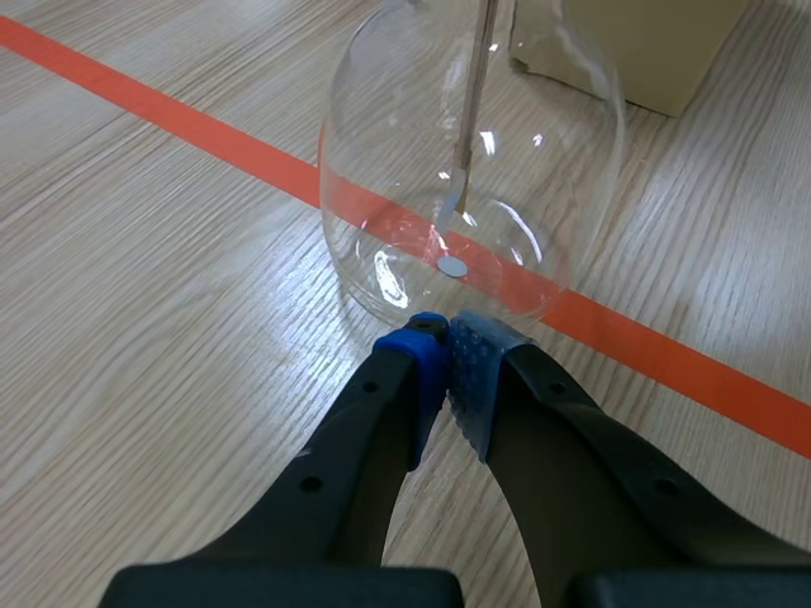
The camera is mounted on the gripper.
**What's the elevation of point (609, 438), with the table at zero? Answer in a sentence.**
Its height is 74 mm.

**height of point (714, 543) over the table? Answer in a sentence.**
Its height is 88 mm.

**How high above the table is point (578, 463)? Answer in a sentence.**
It's 70 mm up.

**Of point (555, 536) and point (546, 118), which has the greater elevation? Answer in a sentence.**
It's point (555, 536).

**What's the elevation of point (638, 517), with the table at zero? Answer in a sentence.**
Its height is 82 mm.

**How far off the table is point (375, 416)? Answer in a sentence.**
Its height is 67 mm.

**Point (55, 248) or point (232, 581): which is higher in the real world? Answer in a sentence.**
It's point (232, 581).

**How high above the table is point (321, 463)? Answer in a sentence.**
It's 75 mm up.

